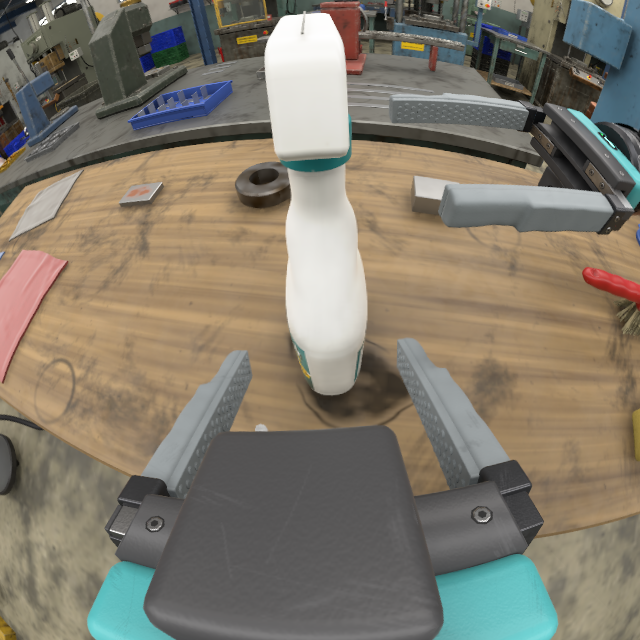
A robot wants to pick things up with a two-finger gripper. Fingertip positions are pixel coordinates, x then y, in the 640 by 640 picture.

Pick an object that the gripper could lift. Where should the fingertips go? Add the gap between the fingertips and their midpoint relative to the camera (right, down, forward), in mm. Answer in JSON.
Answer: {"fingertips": [[134, 212], [160, 180]], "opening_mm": 88, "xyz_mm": [-309, -224, 466]}

